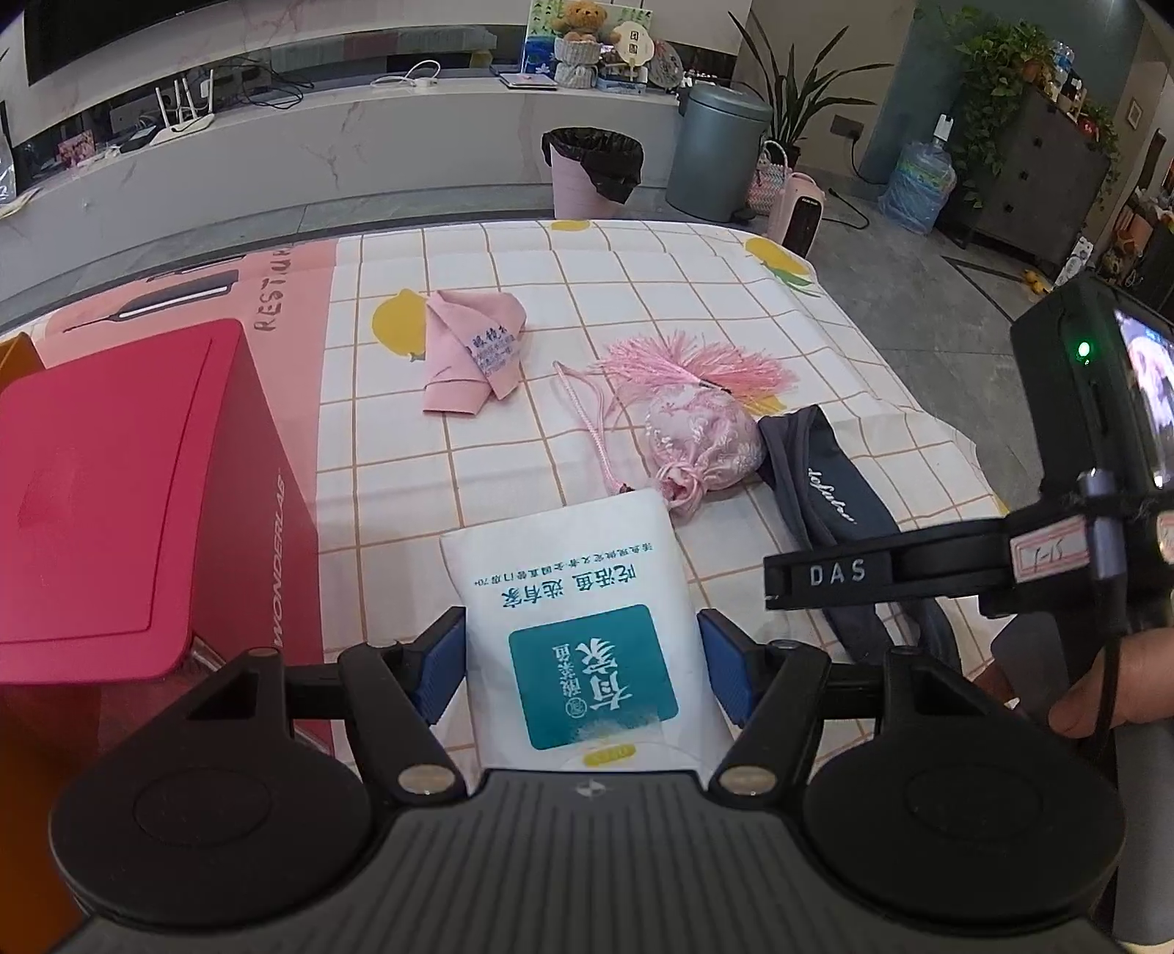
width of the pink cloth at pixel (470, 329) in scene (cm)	5.1
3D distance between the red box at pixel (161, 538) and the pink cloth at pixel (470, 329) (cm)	21.4
